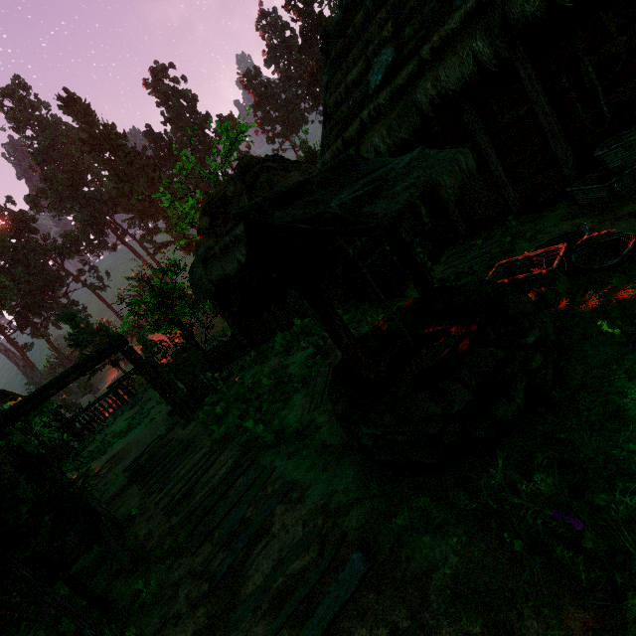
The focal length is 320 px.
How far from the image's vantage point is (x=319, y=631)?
2.53 m

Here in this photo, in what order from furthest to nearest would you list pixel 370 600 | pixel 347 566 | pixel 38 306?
pixel 38 306, pixel 347 566, pixel 370 600

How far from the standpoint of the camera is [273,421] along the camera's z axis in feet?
19.1

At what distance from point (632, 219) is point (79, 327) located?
117ft

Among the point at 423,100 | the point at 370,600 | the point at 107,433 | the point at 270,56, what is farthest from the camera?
the point at 270,56

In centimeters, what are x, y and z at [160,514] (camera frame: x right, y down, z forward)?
(-299, 372, 603)

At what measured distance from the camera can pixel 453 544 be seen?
2.42m

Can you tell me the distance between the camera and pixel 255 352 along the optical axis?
12508mm

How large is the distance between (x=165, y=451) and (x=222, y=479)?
456cm

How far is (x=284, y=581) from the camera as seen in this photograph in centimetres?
315

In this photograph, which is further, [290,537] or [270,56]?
[270,56]

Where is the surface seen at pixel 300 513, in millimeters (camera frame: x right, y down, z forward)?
(-208, 2341, 3812)

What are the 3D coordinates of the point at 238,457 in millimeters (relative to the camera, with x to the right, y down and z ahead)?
(-1520, 2653, 6043)

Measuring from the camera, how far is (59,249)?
44.6 m

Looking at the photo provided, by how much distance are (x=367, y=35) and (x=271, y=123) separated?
163 ft

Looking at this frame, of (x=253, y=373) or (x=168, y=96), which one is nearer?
(x=253, y=373)

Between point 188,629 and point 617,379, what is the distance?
475cm

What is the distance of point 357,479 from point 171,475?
18.8 feet

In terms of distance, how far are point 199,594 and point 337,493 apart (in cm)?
199

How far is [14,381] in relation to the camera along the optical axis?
77688mm

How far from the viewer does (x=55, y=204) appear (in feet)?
176

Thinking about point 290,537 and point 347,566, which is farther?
point 290,537

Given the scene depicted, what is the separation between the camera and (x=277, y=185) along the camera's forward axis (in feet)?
35.4
